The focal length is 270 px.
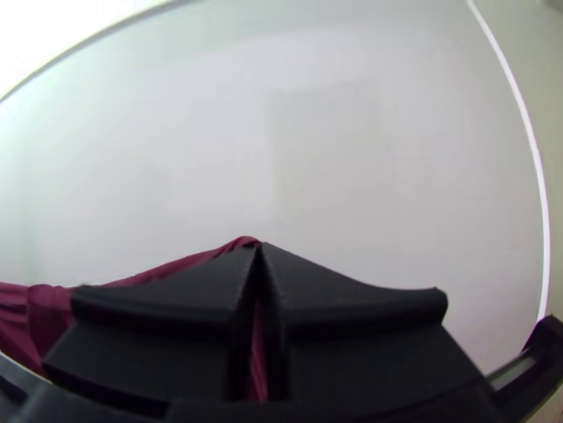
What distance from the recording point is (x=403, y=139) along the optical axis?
47.9cm

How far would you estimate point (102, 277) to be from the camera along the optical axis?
0.515m

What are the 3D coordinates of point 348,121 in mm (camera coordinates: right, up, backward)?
(131, 169, -486)

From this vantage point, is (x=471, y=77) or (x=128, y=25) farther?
(x=128, y=25)

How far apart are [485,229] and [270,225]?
0.465 metres

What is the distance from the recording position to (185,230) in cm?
50.5

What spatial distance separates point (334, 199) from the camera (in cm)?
48.7

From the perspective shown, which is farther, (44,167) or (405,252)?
(44,167)

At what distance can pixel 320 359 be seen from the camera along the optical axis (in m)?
0.038

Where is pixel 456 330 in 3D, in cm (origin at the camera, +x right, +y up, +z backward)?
(38.4, -27.1, -45.6)

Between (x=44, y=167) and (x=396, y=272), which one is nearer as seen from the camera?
(x=396, y=272)

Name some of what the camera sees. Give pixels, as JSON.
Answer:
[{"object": "cloth", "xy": [3, 301]}]

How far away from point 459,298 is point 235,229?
1.615 ft

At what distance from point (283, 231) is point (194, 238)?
17.3 cm

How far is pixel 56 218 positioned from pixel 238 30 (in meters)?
0.668

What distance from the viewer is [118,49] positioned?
0.521 metres

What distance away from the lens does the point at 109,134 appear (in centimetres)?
52.1

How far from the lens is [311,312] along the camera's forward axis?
40mm
